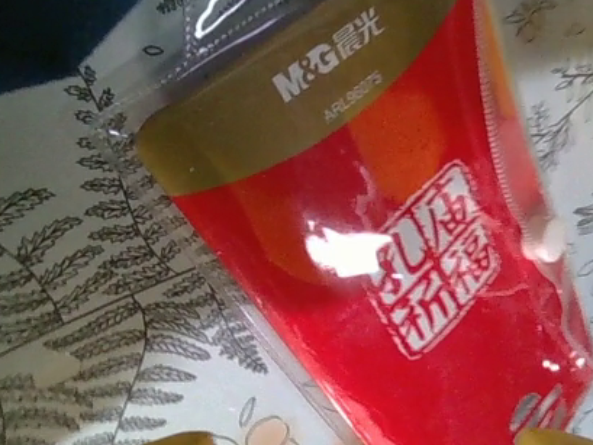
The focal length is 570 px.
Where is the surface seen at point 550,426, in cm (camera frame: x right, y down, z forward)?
(8.2, 6.6, 17.2)

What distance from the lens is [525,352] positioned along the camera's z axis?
0.153 meters

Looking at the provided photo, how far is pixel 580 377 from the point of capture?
175mm

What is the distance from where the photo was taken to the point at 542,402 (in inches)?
6.51

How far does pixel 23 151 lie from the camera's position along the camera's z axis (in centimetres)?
9.2

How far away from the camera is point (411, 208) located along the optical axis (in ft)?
0.394

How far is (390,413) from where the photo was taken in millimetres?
132

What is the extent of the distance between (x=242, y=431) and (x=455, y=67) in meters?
0.090

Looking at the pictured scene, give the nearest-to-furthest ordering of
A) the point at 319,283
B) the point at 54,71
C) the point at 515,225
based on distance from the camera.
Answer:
the point at 54,71 < the point at 319,283 < the point at 515,225

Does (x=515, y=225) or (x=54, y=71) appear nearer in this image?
(x=54, y=71)

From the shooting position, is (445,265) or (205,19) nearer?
(205,19)

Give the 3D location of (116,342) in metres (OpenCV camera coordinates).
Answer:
(-0.032, 0.022, 0.106)

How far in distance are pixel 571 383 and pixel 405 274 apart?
9.1 cm

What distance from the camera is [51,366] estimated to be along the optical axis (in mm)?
101

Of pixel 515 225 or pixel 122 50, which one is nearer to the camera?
pixel 122 50

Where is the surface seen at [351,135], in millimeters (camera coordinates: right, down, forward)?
(11, -17, 110)

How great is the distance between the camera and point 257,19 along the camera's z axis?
0.345 feet

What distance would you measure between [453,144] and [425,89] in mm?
14

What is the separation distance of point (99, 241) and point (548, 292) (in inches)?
4.61

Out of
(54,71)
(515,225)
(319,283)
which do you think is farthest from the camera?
(515,225)

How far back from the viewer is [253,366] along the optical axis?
12.1cm

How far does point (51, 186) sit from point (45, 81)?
0.016 meters

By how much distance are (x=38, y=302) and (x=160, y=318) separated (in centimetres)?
2.1
